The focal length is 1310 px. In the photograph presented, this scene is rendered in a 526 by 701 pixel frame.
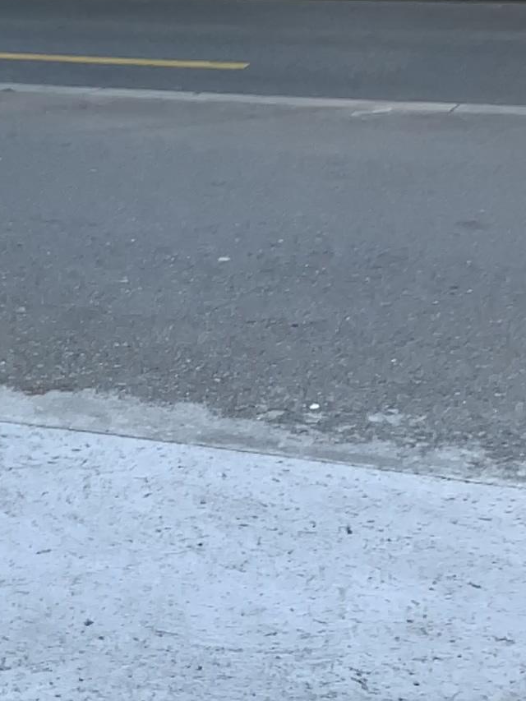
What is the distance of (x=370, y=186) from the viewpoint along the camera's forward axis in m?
3.30

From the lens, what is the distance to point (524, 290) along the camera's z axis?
2465 millimetres

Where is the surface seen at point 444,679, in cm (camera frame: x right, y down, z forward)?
(17, 31, 123)

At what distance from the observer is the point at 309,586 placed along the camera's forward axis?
4.55 feet

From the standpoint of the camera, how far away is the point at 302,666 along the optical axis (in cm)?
124

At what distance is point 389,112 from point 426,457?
9.07 ft

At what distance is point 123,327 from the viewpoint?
7.33 feet

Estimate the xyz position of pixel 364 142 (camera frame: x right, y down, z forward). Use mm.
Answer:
(292, -599, 3835)

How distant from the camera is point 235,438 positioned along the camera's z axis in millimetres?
1775

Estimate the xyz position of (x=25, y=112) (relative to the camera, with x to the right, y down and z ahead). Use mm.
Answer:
(-786, -789, 4339)

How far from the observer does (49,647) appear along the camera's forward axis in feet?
4.17

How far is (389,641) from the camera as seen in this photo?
128 centimetres

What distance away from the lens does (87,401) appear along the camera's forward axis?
189cm
